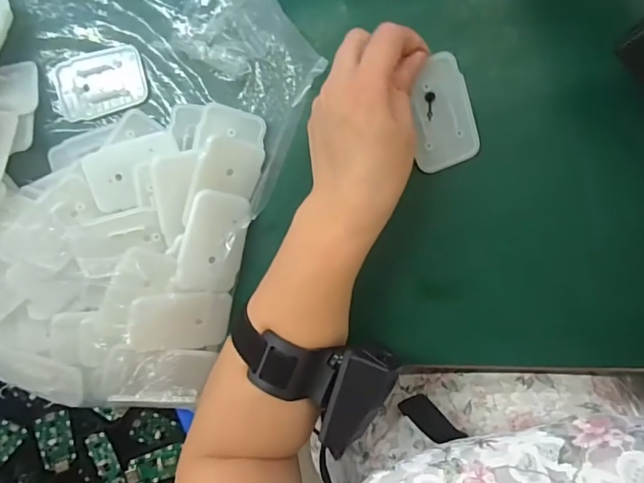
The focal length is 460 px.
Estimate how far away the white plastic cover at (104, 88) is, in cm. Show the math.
Edge pixels: (58, 97), (144, 69)
True span ≈ 6.6 cm
Span in the image = √((144 - 58)² + (97 - 69)²) = 90 px
Distance = focal length × true span / span in the image = 460 × 6.6 / 90 = 33.7 cm
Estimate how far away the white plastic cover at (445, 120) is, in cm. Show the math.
Edge pixels: (429, 56), (456, 164)
True span ≈ 7.3 cm
Span in the image = √((456 - 429)² + (164 - 56)²) = 111 px
Distance = focal length × true span / span in the image = 460 × 7.3 / 111 = 30.3 cm
